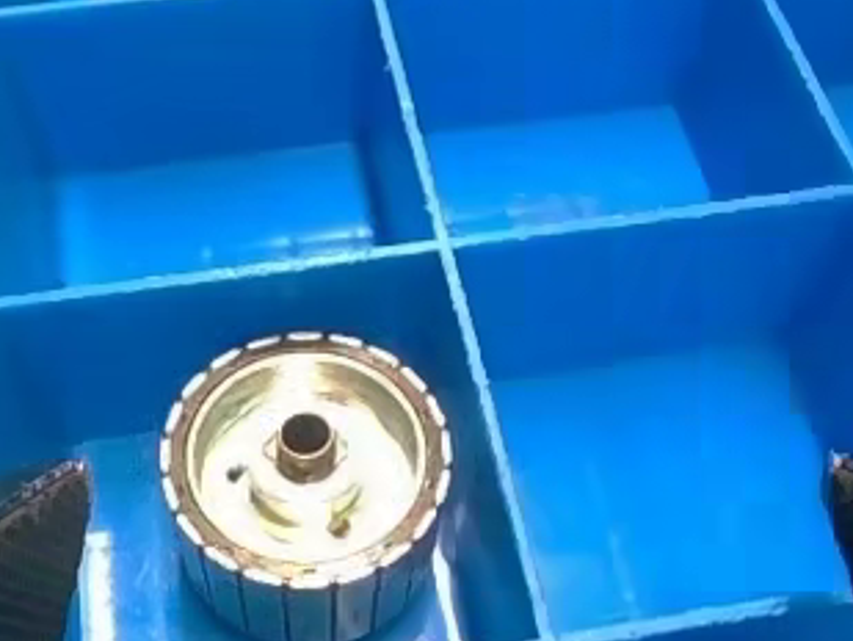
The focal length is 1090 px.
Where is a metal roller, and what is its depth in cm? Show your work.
Pixel: (307, 446)
Edge pixels: (164, 489), (448, 489)
Apparent size = 448 − 164 = 284 px
Real size ≈ 3.5 cm
Distance from the camera = focal length × real size / apparent size = 1090 × 3.5 / 284 = 13.4 cm
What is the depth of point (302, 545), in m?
0.133
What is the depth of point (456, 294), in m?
0.135
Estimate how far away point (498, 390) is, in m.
0.166
